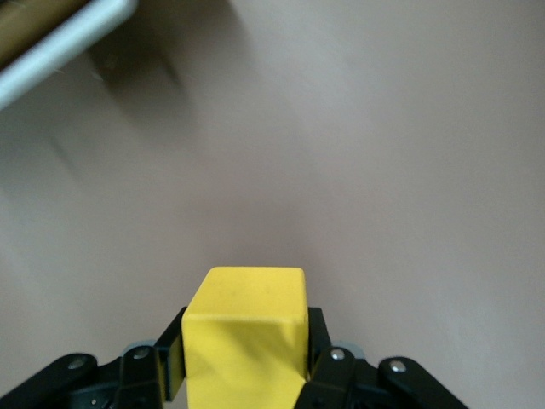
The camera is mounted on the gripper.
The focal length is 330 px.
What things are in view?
A yellow block, black gripper fingers with screws, a greyish surface and a blurry pale-edged object.
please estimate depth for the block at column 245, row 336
~0.126 meters.
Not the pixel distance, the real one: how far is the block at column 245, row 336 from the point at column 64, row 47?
~0.229 meters.
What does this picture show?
A black gripper holds a yellow block above a plain, greyish surface, with a blurry pale-edged object in the top left corner.
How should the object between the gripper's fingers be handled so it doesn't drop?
Keep a firm, steady grip on it.
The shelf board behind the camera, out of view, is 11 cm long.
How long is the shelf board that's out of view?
11 cm
